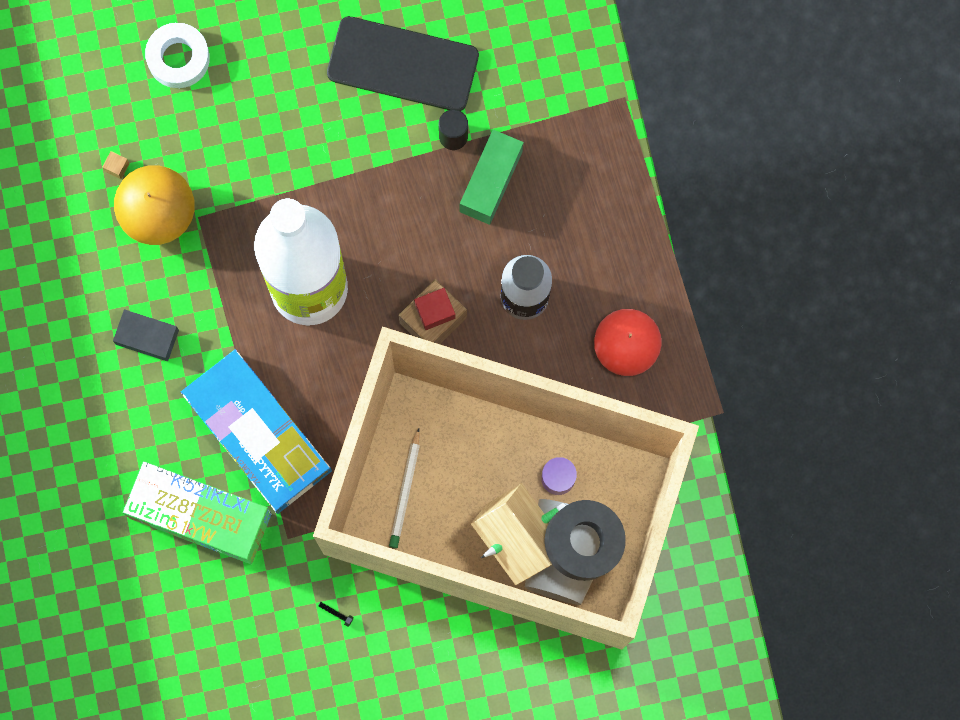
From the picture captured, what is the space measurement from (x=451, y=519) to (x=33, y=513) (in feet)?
1.322

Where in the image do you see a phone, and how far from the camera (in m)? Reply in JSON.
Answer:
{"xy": [402, 63], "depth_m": 2.429}

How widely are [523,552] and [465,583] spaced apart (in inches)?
3.33

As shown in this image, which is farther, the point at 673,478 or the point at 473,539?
the point at 473,539

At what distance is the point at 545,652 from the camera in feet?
7.665

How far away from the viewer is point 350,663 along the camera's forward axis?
233.3 centimetres

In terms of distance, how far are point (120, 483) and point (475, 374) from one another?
1.238ft

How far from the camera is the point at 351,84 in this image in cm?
242.6

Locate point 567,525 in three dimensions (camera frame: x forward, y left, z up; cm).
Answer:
(222.7, -8.0, -15.1)

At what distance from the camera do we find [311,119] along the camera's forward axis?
7.963ft

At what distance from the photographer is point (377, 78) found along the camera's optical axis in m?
2.427

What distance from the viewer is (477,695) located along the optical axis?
2329 mm

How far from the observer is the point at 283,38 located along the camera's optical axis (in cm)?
244.2

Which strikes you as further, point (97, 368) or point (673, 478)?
point (97, 368)

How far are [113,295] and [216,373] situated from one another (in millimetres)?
136

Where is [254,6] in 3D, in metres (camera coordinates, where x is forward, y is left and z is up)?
(2.447, 0.226, 0.354)

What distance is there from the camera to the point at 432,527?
2.353 m
